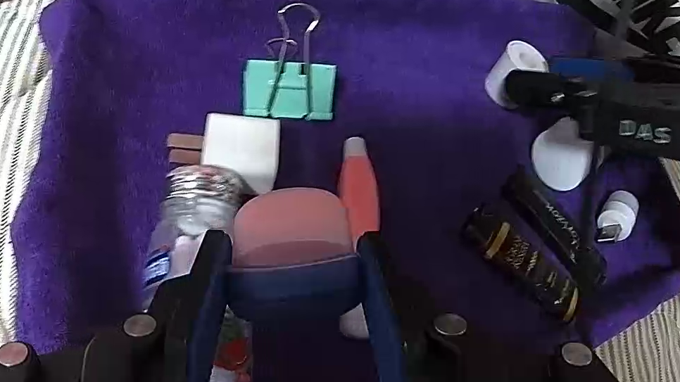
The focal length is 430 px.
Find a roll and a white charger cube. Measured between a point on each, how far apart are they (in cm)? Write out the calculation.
Roll: at (512, 67), depth ≈ 22.1 cm
White charger cube: at (242, 148), depth ≈ 16.3 cm
Difference in the image plane ≈ 14.9 cm
Depth difference = 22.1 - 16.3 = 5.8 cm
Distance = √(difference in the image plane² + depth difference²) = √(14.9² + 5.8²) = 16.0 cm
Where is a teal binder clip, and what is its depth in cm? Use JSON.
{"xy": [290, 85], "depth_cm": 19.8}
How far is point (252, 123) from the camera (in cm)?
17.0
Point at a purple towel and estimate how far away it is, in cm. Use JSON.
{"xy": [406, 39], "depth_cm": 24.7}
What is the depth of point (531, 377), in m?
0.07
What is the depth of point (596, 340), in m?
0.16
